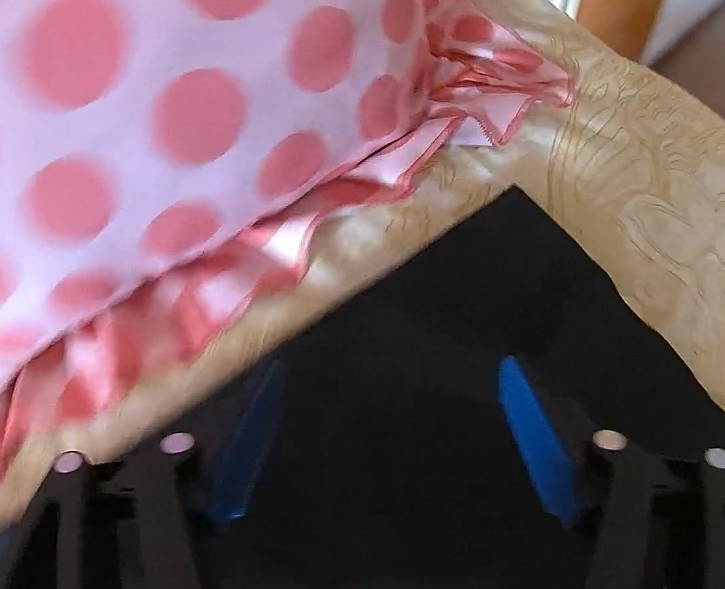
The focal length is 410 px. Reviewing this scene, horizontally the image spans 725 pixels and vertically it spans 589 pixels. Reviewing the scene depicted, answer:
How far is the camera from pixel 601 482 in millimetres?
63

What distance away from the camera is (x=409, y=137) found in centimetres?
16.3

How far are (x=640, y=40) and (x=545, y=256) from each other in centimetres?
141.5

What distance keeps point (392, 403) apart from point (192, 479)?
2.96 inches

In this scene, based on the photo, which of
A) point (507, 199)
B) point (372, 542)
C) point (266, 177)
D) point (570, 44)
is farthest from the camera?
point (570, 44)

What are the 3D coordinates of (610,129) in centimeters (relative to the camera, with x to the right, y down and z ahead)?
(12.6, -8.2, 16.6)

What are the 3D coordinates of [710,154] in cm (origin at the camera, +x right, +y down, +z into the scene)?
(19.4, -7.4, 15.4)

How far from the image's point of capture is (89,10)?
0.063m

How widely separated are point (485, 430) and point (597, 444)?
0.056 metres

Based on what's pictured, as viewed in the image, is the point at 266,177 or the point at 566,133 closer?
the point at 266,177

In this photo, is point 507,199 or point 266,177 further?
point 507,199

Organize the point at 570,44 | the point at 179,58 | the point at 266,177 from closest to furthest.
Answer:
the point at 179,58 → the point at 266,177 → the point at 570,44

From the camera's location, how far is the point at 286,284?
152mm

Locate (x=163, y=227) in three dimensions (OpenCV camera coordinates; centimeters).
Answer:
(-6.6, -2.1, 12.2)

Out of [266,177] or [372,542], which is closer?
[372,542]

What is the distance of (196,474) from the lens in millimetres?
70

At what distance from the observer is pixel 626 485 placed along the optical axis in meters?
0.057

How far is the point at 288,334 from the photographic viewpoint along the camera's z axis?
5.67 inches

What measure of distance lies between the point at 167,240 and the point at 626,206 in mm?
186

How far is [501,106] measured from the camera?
167 mm

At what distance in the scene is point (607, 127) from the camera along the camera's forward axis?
0.546 ft

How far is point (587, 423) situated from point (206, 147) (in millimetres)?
126

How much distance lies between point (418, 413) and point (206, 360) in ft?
0.260
